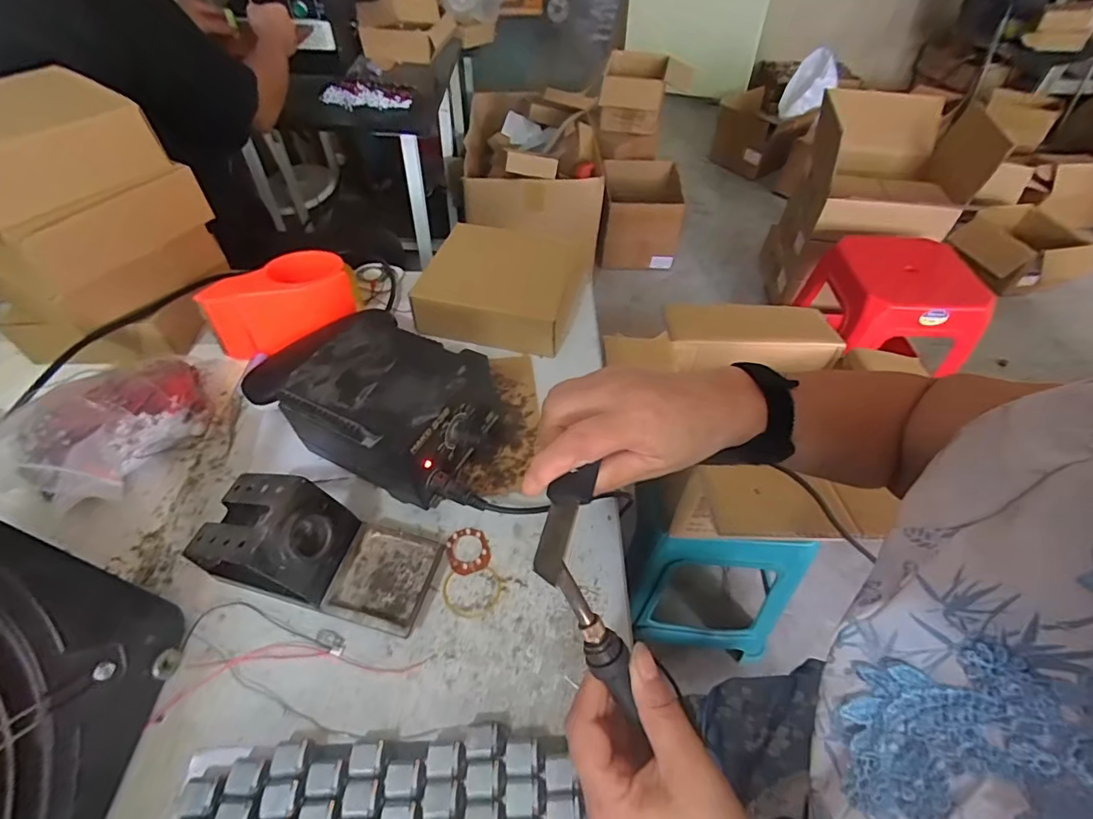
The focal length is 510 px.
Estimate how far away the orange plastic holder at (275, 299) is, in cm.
54.6
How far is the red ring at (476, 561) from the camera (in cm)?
41.0
